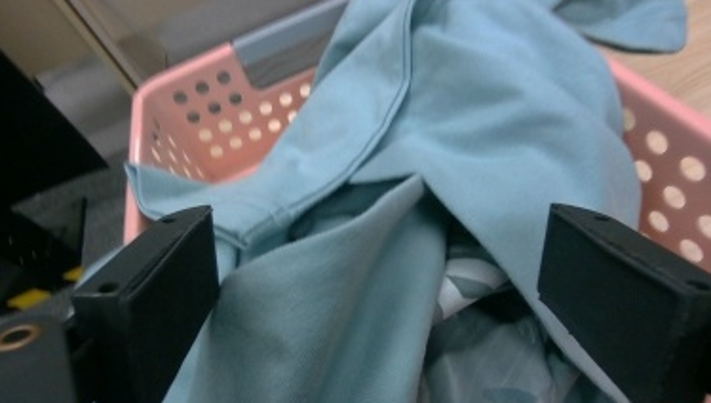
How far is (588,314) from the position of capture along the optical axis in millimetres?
81

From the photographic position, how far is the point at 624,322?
72 millimetres

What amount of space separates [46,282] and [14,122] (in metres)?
0.455

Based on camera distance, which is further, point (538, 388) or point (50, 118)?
point (50, 118)

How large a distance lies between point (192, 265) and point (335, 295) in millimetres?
34

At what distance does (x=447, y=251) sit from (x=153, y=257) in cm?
9.5

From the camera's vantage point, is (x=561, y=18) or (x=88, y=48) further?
(x=88, y=48)

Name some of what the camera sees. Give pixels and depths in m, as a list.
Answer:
- blue cloth (474, 130): 0.152 m

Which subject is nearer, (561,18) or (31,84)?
(561,18)

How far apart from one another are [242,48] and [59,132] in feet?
3.530

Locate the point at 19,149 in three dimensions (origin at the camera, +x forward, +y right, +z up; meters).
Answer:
(1.061, -0.888, 0.138)

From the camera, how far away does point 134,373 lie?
6.2 centimetres

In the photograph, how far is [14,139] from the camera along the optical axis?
103.6 centimetres

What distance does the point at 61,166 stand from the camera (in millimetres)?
1135

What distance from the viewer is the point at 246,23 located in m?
1.944

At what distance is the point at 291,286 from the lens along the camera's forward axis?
97 mm

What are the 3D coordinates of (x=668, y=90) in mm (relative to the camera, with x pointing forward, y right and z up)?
(256, 193, 69)

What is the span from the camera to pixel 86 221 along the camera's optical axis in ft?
4.216
